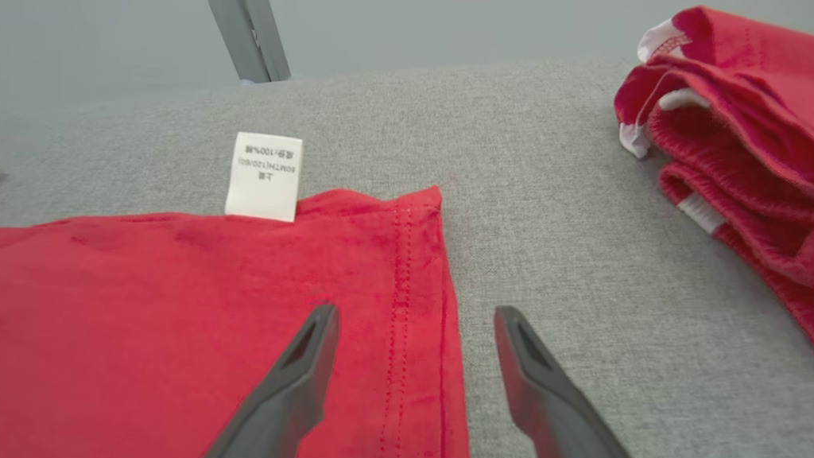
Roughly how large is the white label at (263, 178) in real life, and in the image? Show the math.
Real size ≈ 3.1 cm
Edges: (259, 217), (269, 135)
Size in pixels = √((269 - 259)² + (217 - 135)²) = 83 px
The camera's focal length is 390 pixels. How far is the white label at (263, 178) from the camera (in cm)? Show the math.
Depth = focal length · real size / size in pixels = 390 · 3.1 / 83 = 14.6 cm
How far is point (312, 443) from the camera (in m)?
0.118
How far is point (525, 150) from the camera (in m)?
0.201
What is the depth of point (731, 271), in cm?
14.8
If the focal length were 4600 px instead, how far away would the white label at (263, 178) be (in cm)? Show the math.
Depth = focal length · real size / size in pixels = 4600 · 3.1 / 83 = 171.8 cm
